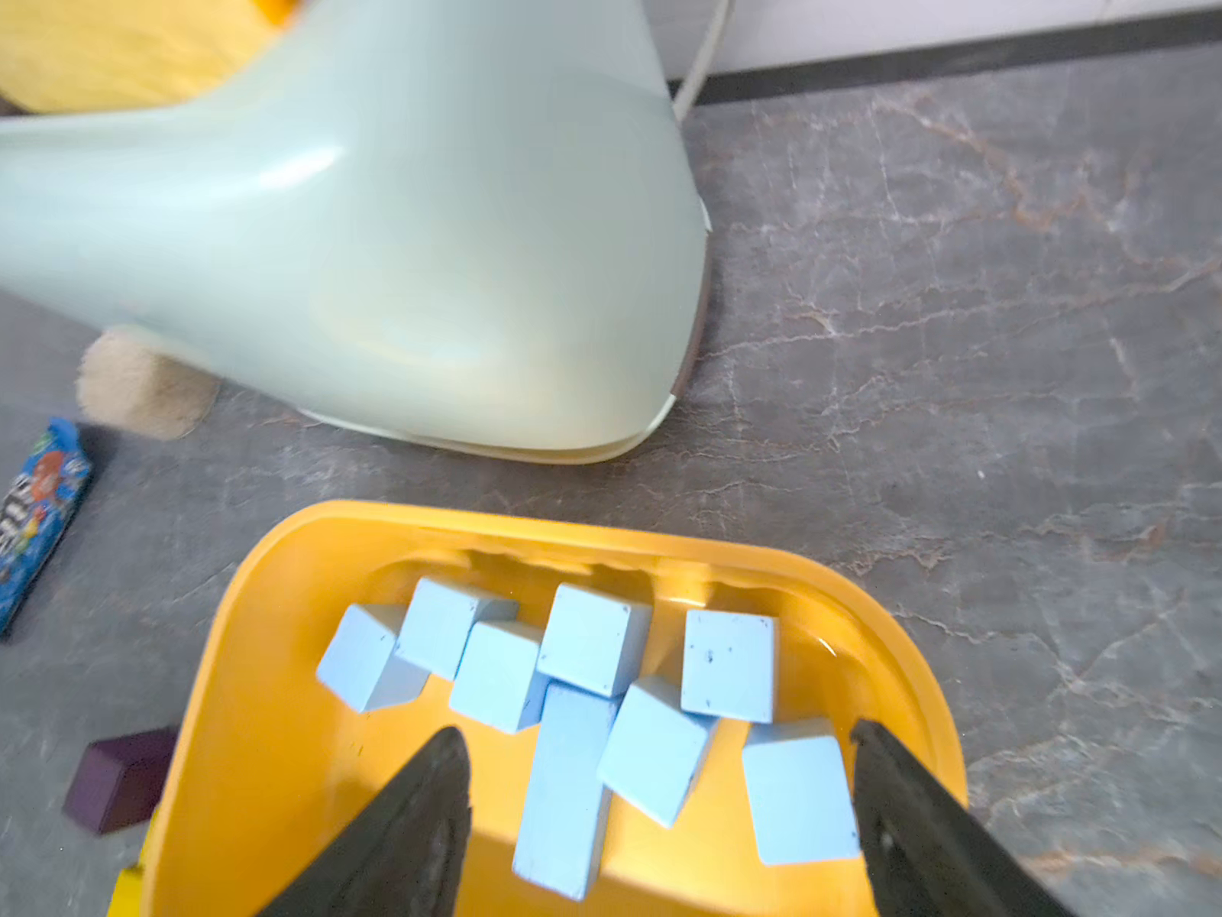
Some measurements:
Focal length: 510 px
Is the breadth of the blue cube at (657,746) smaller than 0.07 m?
yes
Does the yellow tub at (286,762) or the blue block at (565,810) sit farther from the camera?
The farther one is the yellow tub.
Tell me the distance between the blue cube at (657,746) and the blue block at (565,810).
About 0.047 m apart.
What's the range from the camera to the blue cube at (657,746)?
I'd estimate 0.168 m.
